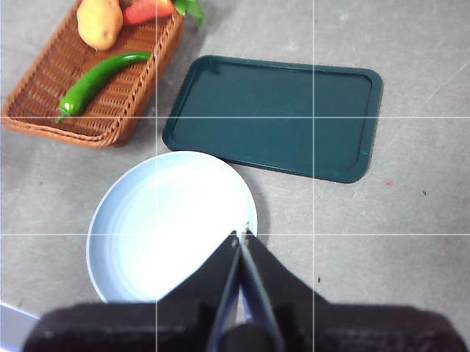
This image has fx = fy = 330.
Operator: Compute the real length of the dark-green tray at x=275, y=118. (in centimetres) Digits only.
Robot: 27.0
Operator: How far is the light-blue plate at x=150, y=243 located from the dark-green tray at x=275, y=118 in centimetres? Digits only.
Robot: 22.0
